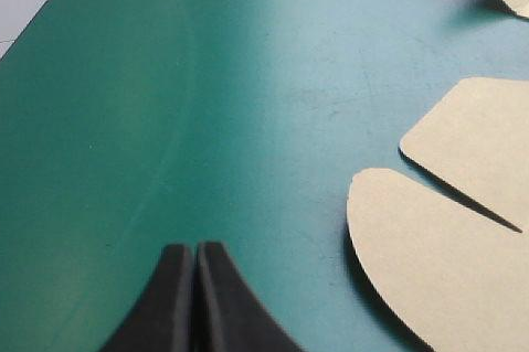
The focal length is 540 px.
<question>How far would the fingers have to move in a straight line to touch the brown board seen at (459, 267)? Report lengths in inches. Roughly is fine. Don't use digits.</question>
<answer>ten inches</answer>
